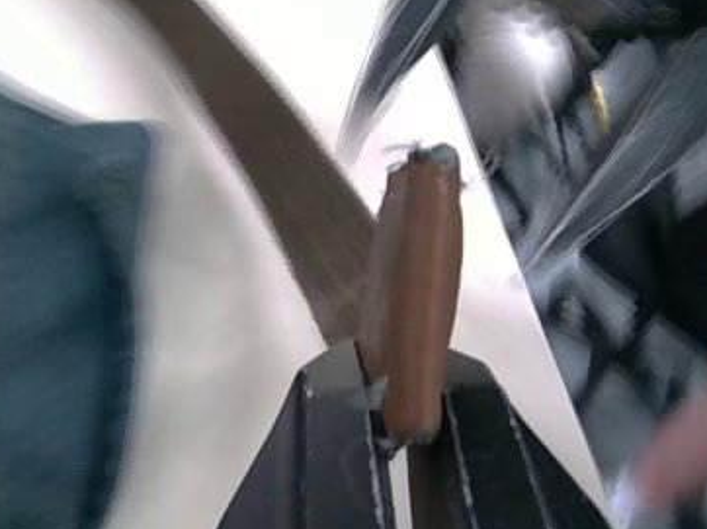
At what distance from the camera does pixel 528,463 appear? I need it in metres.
The depth is 0.069 metres.

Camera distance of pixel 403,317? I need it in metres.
Pixel 403,317 sits about 0.072 metres away.

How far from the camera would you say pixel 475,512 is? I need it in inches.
I'd estimate 2.5 inches.

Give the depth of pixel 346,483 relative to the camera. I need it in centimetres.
Approximately 6.6 centimetres.

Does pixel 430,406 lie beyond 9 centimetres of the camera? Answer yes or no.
No.

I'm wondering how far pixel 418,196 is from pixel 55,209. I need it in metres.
They're about 0.147 metres apart.

